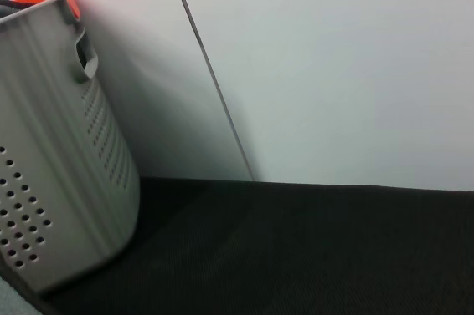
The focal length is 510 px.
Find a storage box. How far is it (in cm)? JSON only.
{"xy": [59, 145], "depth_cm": 37.1}
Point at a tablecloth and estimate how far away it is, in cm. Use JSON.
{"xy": [335, 263], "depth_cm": 39.3}
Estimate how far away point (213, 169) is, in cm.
56.4
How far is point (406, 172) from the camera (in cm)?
46.6
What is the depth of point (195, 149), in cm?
55.9
